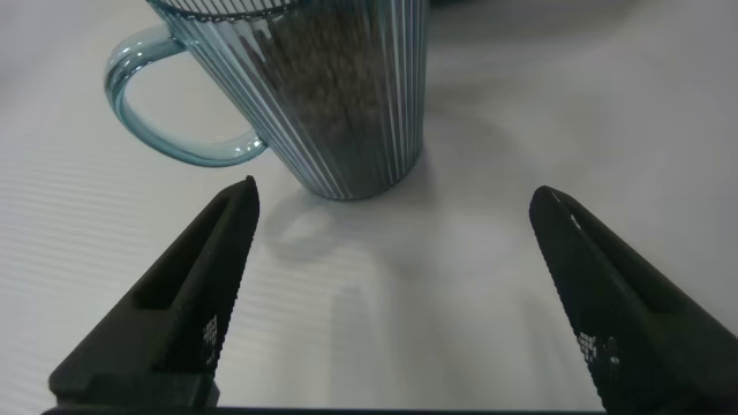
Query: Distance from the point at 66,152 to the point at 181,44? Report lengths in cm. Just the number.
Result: 18.4
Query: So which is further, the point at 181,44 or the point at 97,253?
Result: point at 97,253
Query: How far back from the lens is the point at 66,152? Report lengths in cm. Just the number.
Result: 23.3
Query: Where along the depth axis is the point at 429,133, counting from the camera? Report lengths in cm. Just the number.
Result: 19.5
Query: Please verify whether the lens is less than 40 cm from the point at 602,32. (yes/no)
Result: yes
